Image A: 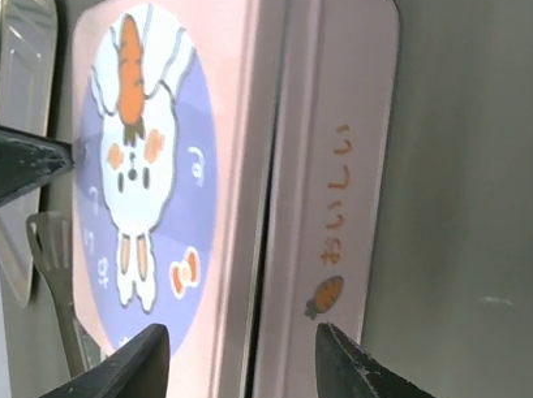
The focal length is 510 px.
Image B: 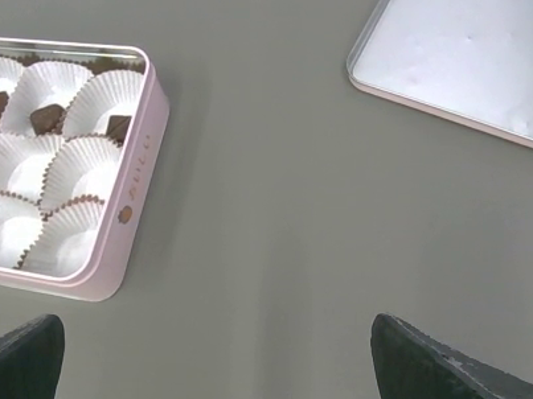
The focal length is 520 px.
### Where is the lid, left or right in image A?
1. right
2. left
2. left

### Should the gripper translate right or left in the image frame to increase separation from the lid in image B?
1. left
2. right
1. left

